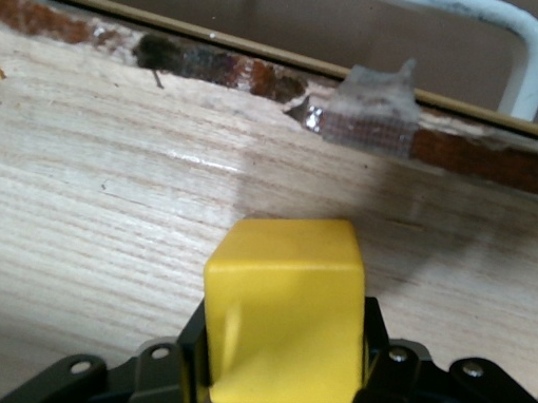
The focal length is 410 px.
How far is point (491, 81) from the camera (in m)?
0.26
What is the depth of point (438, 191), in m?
0.17
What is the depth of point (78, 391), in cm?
9.9
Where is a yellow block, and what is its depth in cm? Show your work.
Position in the image: (283, 279)
Edges: (206, 312), (363, 312)
Size in pixels = 363 - 206 = 157 px
Physical size ~ 4.8 cm
Distance = focal length * physical size / size in pixels = 410 * 4.8 / 157 = 12.5 cm
